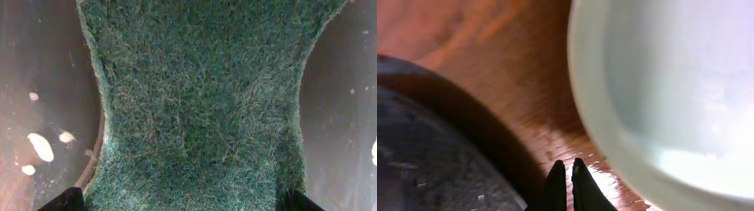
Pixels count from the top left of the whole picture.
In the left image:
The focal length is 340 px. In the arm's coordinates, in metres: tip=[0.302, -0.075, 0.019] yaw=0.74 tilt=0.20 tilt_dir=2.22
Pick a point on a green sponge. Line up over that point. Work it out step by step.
Green sponge: at (201, 77)
Going straight down, the gripper lands at: (179, 207)
Offset right in the image: about 0.005 m
Offset up in the image: about 0.038 m
Image right, in the arm's axes = (cos(yaw), sin(yaw)) = (cos(0.74), sin(0.74)) = (0.738, 0.674)
Image up, in the arm's axes = (-sin(yaw), cos(yaw)) = (-0.674, 0.738)
Move = offset right * image right + offset up * image up = 0.005 * (0.738, 0.674) + 0.038 * (-0.674, 0.738) = (-0.022, 0.031) m
New position = tip + move = (0.302, -0.075) + (-0.022, 0.031) = (0.280, -0.044) m
Length of the move = sqrt((-0.022)^2 + 0.031^2) = 0.038 m
Lined up before the move (within 0.02 m)? 0.038 >= 0.02, so no
